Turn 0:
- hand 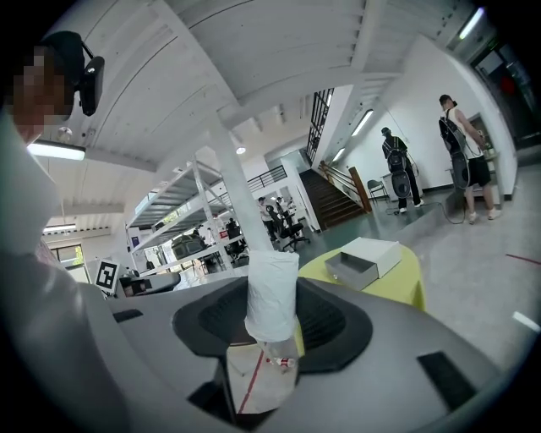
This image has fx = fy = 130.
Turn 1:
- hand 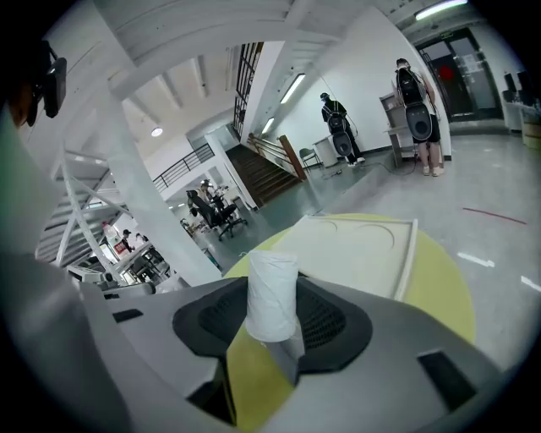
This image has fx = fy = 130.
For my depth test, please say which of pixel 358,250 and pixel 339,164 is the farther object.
pixel 339,164
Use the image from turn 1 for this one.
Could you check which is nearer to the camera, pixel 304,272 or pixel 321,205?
pixel 304,272
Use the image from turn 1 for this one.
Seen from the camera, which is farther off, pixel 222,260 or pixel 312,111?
pixel 312,111
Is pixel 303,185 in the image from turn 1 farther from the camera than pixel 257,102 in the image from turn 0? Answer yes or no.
yes
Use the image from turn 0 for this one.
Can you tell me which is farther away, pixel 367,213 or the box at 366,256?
pixel 367,213
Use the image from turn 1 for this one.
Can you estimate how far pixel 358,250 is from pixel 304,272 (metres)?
approximately 0.09 m
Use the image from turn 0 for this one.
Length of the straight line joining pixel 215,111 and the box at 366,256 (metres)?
approximately 2.44 m
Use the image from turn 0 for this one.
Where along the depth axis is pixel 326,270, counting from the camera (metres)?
approximately 0.61 m
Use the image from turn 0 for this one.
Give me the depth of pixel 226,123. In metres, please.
approximately 1.62 m
